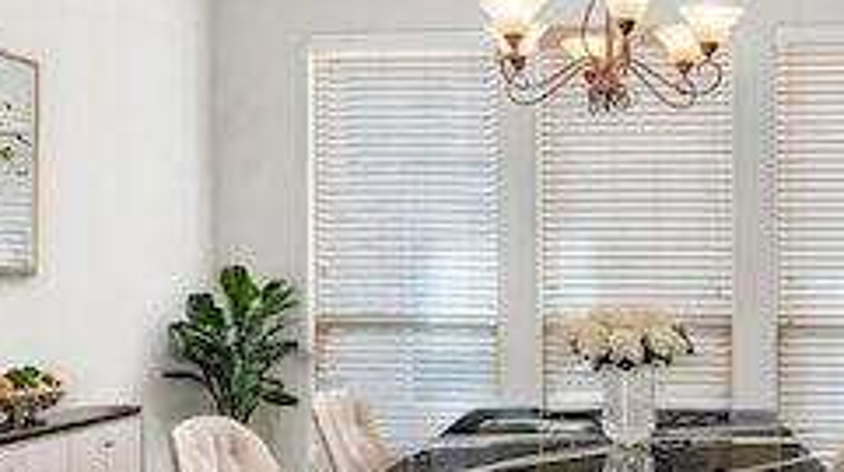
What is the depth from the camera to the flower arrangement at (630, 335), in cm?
280.3
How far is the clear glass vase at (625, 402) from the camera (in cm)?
282.8
